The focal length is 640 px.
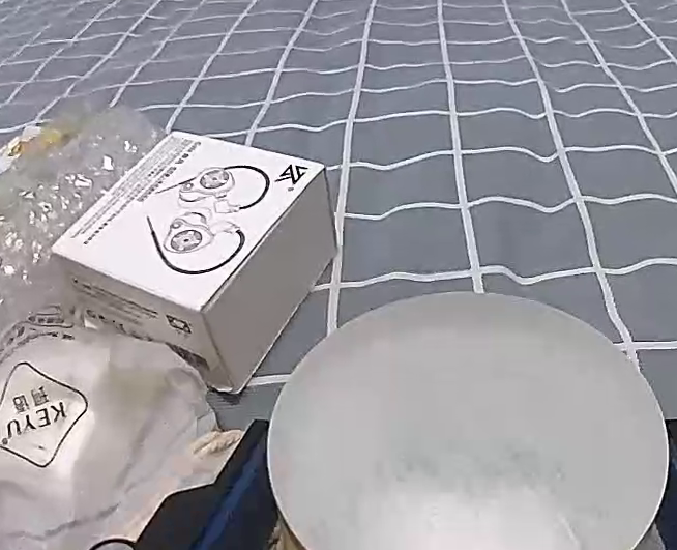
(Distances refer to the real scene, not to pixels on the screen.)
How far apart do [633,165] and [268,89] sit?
198 mm

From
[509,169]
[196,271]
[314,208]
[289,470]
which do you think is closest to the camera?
[289,470]

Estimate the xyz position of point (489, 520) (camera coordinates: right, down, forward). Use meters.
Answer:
(0.020, 0.035, 0.083)

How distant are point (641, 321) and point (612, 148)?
4.19 inches

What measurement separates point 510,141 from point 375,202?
0.244ft

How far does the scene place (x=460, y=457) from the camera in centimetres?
9.1

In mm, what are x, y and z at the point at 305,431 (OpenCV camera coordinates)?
(-6, 24, 99)

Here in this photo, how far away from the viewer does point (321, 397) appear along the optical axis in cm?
10.4

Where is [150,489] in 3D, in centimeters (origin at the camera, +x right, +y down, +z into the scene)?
(-4.7, 5.0, 14.3)

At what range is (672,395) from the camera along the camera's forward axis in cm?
17.4

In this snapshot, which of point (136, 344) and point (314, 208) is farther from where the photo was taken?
point (314, 208)

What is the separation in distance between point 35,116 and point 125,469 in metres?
0.29

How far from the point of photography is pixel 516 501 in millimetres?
85

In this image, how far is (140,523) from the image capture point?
0.14 meters

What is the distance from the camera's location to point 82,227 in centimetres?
20.0

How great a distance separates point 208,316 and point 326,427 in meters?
0.08

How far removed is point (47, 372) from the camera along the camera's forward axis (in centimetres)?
15.9

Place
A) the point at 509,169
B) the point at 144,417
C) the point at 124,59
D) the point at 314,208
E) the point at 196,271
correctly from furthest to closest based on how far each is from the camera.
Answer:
the point at 124,59
the point at 509,169
the point at 314,208
the point at 196,271
the point at 144,417

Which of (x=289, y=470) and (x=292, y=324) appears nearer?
(x=289, y=470)

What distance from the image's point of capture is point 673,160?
10.15 inches

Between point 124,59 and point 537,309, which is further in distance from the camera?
point 124,59

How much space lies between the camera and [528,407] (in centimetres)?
9.6

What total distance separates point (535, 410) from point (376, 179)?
0.18 metres
